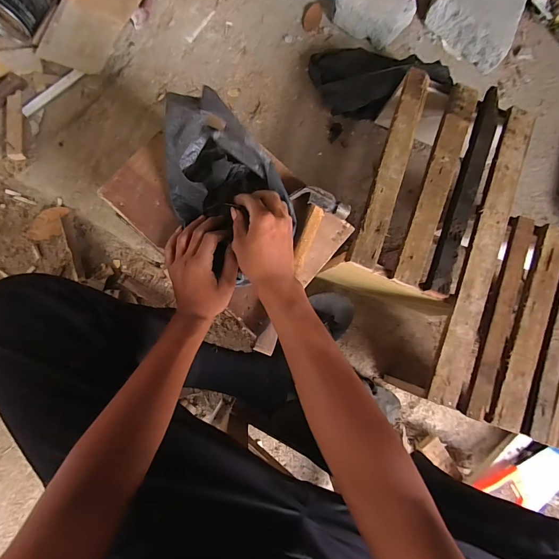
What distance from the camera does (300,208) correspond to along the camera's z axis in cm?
52.1

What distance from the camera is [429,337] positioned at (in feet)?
2.525

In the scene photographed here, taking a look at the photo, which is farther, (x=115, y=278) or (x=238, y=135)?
(x=115, y=278)

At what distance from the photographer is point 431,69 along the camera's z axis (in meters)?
0.674

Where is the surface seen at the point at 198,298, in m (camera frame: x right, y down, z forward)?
(-0.109, 0.025, 0.445)

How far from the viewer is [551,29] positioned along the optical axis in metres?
0.905

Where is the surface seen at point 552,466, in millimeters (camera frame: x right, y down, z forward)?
(579, 398, 773)

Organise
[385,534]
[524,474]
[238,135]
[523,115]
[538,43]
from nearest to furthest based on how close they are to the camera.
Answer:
1. [385,534]
2. [238,135]
3. [523,115]
4. [524,474]
5. [538,43]

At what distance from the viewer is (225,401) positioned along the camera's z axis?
657 mm

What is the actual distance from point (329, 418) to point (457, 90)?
620 millimetres

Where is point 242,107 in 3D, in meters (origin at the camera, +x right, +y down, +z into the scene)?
(-0.084, -0.377, 0.743)

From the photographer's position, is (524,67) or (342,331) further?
(524,67)

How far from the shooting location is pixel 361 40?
0.829 meters

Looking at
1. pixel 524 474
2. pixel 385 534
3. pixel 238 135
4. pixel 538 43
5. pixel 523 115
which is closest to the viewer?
pixel 385 534

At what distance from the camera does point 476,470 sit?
2.497 ft

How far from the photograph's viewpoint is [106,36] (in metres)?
0.705

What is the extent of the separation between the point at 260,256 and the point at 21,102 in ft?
2.146

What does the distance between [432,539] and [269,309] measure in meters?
0.246

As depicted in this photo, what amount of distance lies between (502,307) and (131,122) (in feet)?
2.630

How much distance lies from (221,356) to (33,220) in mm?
500

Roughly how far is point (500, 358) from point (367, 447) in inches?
16.00

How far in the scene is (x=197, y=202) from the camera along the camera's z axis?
48.0 cm
